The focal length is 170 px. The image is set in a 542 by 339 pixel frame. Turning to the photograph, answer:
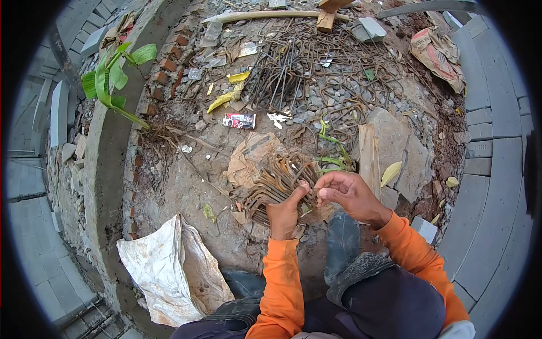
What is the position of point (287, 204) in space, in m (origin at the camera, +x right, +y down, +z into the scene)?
(0.027, 0.057, 0.325)

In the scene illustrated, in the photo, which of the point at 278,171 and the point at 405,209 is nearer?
the point at 278,171

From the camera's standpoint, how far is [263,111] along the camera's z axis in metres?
0.553

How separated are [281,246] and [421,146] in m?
0.590

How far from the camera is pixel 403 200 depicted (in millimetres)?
554

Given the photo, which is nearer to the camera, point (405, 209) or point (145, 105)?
point (145, 105)

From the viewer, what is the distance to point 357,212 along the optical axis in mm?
273

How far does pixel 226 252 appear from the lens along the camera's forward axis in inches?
21.59

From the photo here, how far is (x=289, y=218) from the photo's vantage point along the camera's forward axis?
0.321 m

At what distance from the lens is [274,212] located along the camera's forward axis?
33.2 cm

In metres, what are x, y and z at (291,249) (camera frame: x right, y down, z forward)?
(0.038, 0.155, 0.336)

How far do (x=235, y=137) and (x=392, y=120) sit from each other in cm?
52.6

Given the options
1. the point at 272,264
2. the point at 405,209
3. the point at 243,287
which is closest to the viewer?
the point at 272,264

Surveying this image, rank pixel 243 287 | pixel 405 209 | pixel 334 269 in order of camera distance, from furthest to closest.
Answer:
pixel 405 209, pixel 243 287, pixel 334 269

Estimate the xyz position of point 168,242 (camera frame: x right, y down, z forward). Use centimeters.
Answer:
(-35.9, 23.4, 48.4)

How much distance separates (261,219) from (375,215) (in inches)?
9.55

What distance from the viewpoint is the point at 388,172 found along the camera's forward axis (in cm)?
46.1

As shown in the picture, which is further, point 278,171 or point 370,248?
point 370,248

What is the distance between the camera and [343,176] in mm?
299

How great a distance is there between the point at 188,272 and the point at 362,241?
0.651 meters

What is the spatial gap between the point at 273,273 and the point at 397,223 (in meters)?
0.266

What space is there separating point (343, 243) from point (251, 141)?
0.435 metres

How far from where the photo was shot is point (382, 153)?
0.466m
